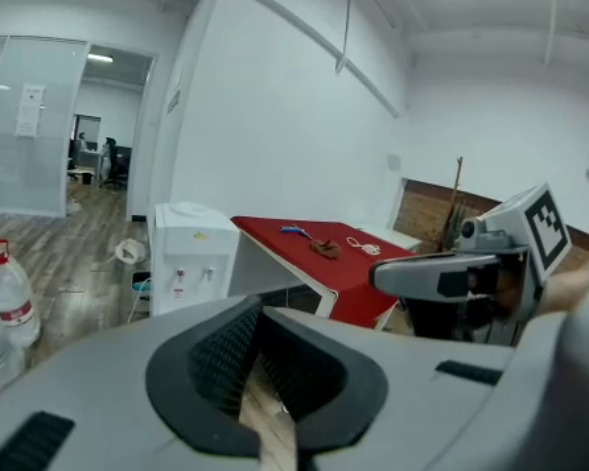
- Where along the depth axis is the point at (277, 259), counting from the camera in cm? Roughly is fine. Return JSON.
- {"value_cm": 91}
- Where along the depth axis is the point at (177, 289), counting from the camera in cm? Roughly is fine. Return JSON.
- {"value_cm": 67}
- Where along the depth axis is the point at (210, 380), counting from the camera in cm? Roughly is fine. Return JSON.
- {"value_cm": 7}
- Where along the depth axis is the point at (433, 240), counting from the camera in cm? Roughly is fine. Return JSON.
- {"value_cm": 226}
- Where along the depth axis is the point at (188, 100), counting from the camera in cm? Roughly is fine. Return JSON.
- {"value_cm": 76}
